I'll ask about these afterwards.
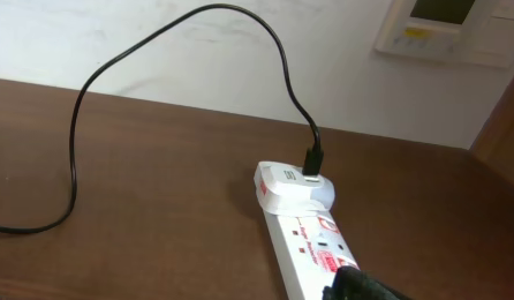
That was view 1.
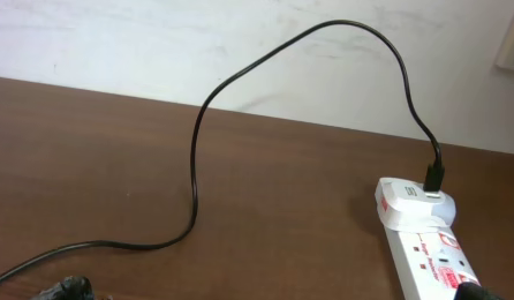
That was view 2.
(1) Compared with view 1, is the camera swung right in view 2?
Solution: No
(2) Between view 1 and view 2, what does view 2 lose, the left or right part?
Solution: Right
